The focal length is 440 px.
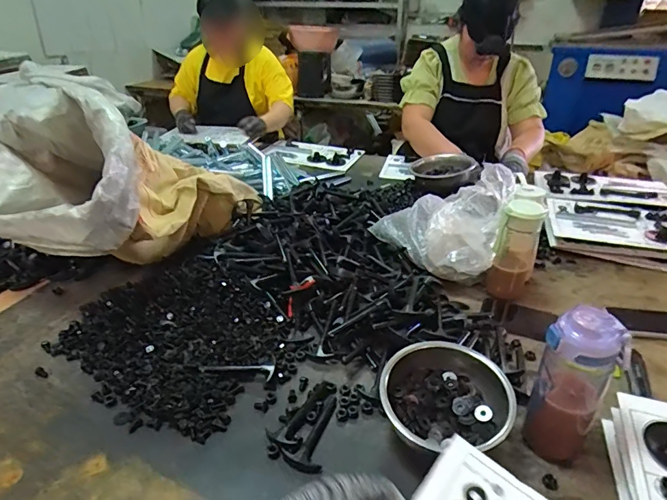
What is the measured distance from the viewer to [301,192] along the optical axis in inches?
46.50

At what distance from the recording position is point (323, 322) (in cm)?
81.3

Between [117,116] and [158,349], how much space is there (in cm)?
39.1

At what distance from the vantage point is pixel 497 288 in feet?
2.887

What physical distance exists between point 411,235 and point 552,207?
44.1 cm

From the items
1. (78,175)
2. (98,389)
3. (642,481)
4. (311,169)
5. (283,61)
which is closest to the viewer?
(642,481)

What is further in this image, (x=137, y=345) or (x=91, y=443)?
(x=137, y=345)

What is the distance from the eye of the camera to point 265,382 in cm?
69.0

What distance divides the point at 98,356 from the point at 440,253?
2.184 ft

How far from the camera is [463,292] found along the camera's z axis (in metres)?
0.911

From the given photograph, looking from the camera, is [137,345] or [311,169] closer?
[137,345]

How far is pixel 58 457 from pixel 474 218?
77.4 cm

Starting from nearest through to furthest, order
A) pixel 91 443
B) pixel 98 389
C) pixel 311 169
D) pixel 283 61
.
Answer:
1. pixel 91 443
2. pixel 98 389
3. pixel 311 169
4. pixel 283 61

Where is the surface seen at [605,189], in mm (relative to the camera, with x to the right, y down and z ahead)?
(815, -181, 1306)

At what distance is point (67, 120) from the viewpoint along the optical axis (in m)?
0.793

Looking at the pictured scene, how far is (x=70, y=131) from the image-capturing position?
2.670 ft

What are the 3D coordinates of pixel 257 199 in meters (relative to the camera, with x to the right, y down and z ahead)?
(-0.192, -0.129, 1.102)

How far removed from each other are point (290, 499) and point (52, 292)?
2.558 ft

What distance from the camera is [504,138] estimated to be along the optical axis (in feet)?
5.324

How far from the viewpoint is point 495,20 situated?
1.345 metres

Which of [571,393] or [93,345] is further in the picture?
[93,345]

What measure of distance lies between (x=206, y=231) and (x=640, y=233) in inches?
40.29

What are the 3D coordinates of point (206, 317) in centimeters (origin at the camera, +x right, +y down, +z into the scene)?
(-23.2, 12.3, 79.5)
